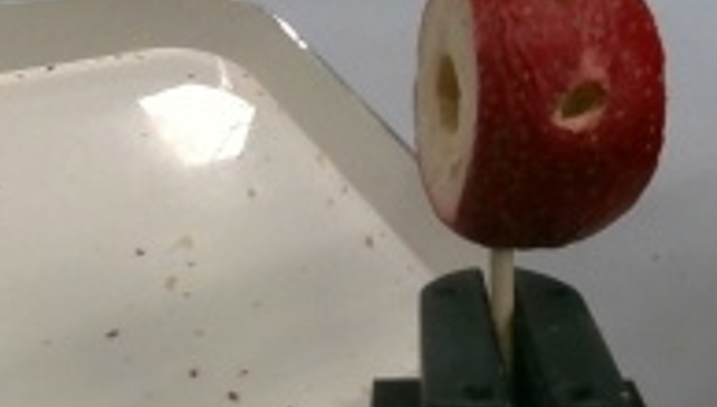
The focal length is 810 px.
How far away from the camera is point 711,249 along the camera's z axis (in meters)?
0.23

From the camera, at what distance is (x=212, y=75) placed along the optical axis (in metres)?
0.24

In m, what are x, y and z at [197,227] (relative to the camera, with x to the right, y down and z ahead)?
(-0.037, 0.006, 0.192)

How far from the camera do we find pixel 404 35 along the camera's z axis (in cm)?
28.7

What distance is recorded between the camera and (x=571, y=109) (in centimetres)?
7.3

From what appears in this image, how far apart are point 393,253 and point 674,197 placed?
103 mm

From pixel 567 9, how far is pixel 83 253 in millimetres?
136

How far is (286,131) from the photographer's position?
0.746 feet

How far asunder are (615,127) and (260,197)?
0.14 m

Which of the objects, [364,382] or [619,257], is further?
[619,257]

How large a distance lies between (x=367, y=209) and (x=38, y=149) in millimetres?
81

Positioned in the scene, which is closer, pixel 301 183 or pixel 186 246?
pixel 186 246

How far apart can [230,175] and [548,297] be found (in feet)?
0.43

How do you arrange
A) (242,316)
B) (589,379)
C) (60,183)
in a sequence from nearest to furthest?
(589,379) < (242,316) < (60,183)

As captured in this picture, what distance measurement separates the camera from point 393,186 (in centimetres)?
20.6

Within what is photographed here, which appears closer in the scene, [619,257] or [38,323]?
[38,323]

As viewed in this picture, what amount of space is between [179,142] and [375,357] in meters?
0.08

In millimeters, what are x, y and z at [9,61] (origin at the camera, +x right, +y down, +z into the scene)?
(-91, -37, 222)

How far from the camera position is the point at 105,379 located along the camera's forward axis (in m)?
0.16

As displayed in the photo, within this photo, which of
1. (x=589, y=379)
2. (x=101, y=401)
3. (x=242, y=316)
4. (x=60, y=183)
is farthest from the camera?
(x=60, y=183)

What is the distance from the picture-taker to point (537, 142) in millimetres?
74

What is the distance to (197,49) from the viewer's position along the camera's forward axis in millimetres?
248

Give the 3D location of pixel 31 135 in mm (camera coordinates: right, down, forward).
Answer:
(-80, -16, 205)
